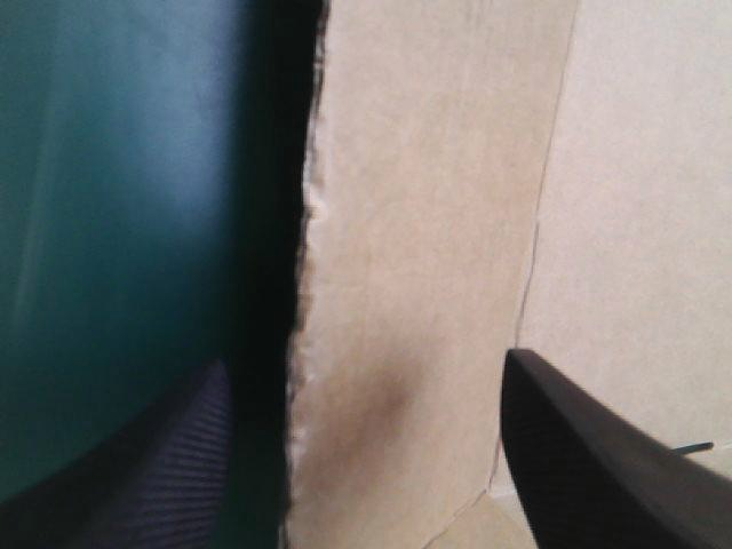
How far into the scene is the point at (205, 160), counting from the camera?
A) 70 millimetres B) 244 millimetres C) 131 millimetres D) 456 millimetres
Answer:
C
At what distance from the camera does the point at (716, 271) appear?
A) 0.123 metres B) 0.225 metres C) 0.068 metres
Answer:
B
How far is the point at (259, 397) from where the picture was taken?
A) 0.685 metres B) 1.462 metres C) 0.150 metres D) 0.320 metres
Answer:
C
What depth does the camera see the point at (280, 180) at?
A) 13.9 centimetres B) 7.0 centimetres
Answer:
A
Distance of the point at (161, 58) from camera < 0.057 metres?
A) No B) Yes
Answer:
A
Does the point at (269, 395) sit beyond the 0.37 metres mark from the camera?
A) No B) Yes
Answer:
A
